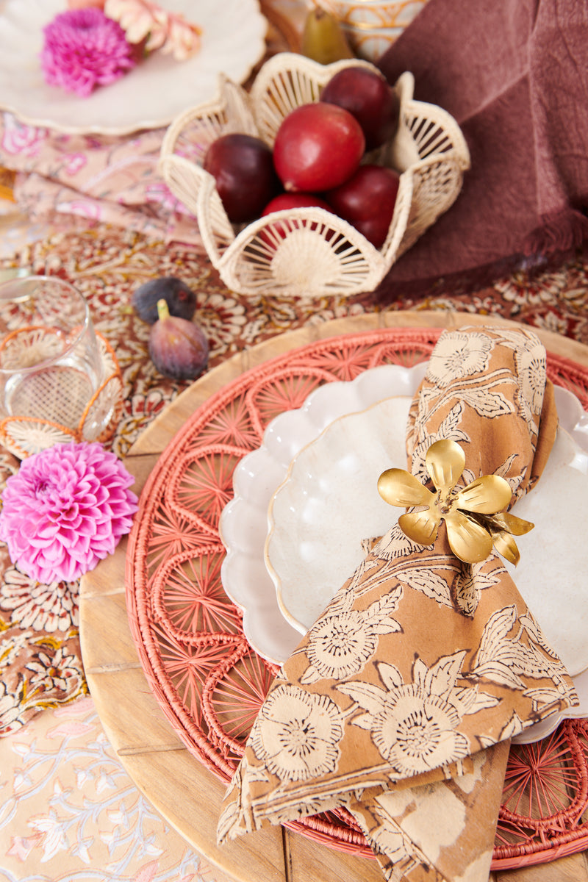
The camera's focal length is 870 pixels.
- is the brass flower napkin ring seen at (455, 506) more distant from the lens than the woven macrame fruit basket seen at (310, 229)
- no
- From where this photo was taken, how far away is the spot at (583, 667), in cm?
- 45.7 centimeters.
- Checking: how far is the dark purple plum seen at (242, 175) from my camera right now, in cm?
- I'd say 66.6 centimeters.
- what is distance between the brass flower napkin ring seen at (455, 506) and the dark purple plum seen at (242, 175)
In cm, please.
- About 35.1 centimeters apart.
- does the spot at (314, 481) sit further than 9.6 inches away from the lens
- yes
